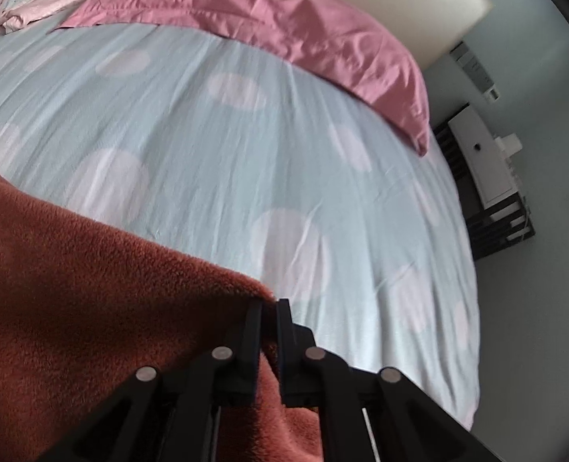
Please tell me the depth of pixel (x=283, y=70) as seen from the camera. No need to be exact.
Around 31 centimeters.

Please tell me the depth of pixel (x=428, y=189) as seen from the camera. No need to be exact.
Around 36 centimeters.

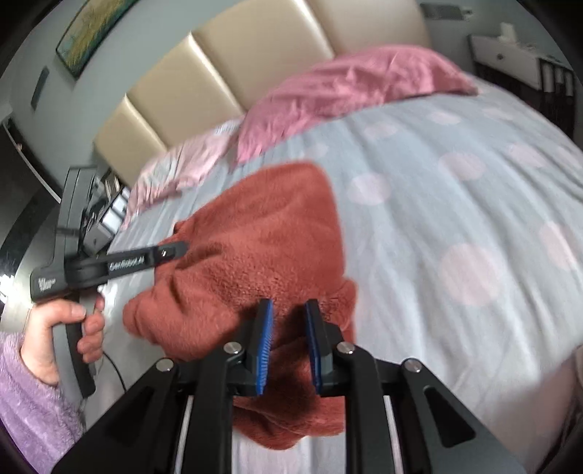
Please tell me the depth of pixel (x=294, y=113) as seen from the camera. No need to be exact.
Around 54 centimeters.

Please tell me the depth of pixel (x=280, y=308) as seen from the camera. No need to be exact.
Around 12 centimeters.

